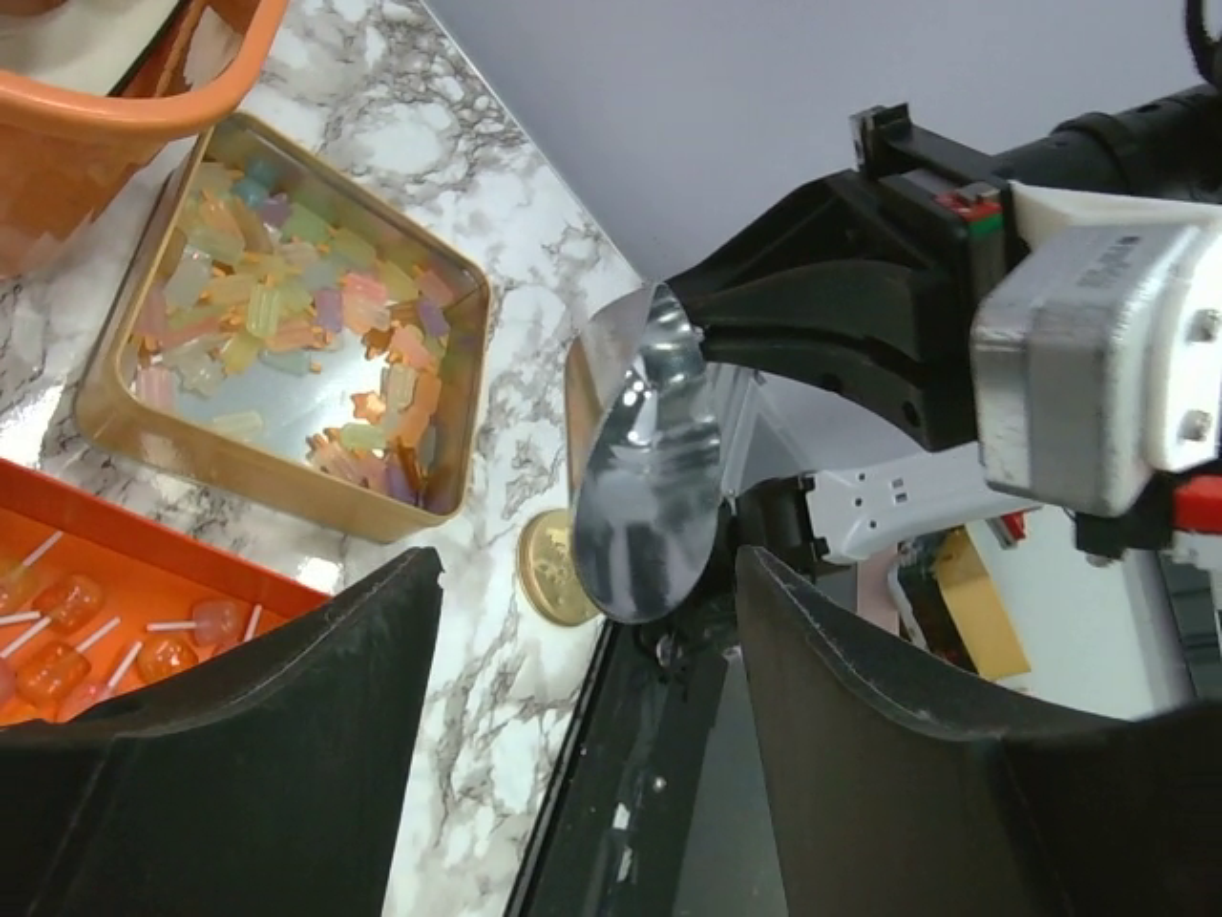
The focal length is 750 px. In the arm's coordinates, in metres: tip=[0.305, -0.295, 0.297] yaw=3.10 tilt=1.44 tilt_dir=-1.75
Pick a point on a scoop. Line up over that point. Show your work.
Scoop: pixel (650, 461)
Going straight down, the gripper lands at: (124, 727)
Error right in the picture: about 0.044 m
Error up in the picture: about 0.048 m
Picture right, in the arm's axes = (cos(yaw), sin(yaw)) = (cos(3.10), sin(3.10)) = (-0.999, 0.042)
Picture up, in the arm's axes = (-sin(yaw), cos(yaw)) = (-0.042, -0.999)
Move = error right * picture right + error up * picture up = 0.044 * (-0.999, 0.042) + 0.048 * (-0.042, -0.999) = (-0.046, -0.046) m
Goal = tip + move = (0.305, -0.295) + (-0.046, -0.046) = (0.259, -0.341) m
Length of the move = sqrt((-0.046)^2 + (-0.046)^2) = 0.065 m
Lined up to begin with (within 0.02 m)? 0.065 >= 0.02, so no
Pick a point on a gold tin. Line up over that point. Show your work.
Gold tin: pixel (461, 392)
Going straight down, the gripper lands at: (124, 727)
Error right in the picture: about 0.120 m
Error up in the picture: about 0.212 m
Picture right, in the arm's axes = (cos(yaw), sin(yaw)) = (cos(3.10), sin(3.10)) = (-0.999, 0.042)
Picture up, in the arm's axes = (-sin(yaw), cos(yaw)) = (-0.042, -0.999)
Move = error right * picture right + error up * picture up = 0.120 * (-0.999, 0.042) + 0.212 * (-0.042, -0.999) = (-0.129, -0.207) m
Goal = tip + move = (0.305, -0.295) + (-0.129, -0.207) = (0.176, -0.502) m
Length of the move = sqrt((-0.129)^2 + (-0.207)^2) = 0.244 m
Lined up to begin with (within 0.02 m)? 0.244 >= 0.02, so no
